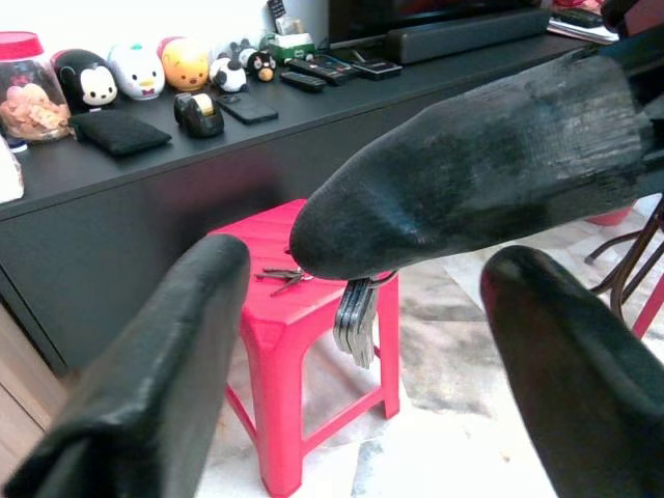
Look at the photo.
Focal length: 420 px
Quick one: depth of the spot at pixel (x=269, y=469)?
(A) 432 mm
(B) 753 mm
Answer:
(B)
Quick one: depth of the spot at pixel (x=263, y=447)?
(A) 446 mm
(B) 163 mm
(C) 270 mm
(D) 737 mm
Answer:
(D)
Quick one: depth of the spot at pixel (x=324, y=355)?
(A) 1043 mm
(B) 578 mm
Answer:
(A)
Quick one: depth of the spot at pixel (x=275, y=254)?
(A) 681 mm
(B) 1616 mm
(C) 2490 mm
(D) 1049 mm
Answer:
(A)
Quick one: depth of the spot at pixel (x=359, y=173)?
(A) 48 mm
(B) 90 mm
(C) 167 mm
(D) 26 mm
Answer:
(B)
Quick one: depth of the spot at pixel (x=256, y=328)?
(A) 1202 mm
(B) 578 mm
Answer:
(B)
